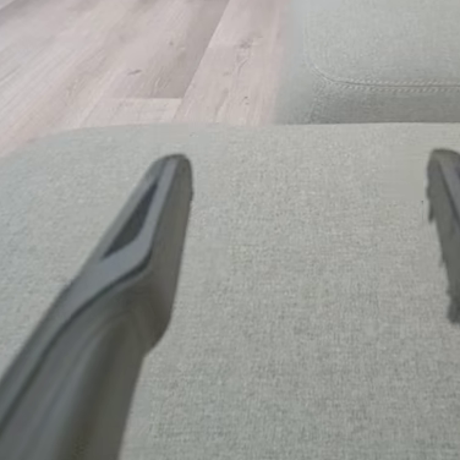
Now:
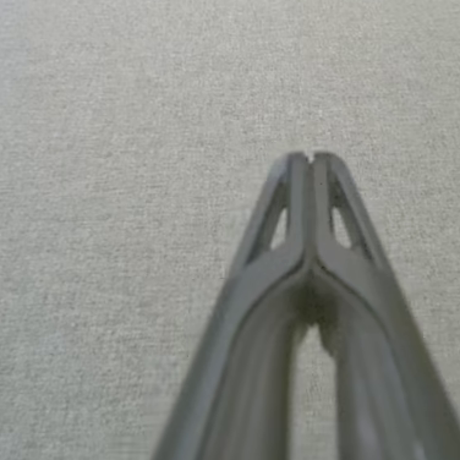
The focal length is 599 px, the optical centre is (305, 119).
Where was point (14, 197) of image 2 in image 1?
hidden
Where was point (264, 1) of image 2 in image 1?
[338, 177]
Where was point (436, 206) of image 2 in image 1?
out of view
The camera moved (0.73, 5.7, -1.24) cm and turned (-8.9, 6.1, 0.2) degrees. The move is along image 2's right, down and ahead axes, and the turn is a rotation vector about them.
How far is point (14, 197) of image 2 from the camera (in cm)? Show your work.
Same point in image 1: hidden, so can't triangulate
Depth ≈ 25.2 cm
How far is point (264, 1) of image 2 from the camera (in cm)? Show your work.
Same point in image 1: (338, 177)
Lens distortion: small
With the camera's turn undone = (338, 177) rotated by (8.9, -6.1, -0.2) degrees = (274, 84)
Shift in y = 84 − 1 = 83 px
Pixels from centre = 84 − 119 = -35 px
Depth = (focal length × move down − pixels from centre × move ahead) / shift = (599 × 5.7 − (-35) × (-1.24)) / 83 = (3414.3 − 43.4) / 83 = 3370.9 / 83 = 40.6 cm
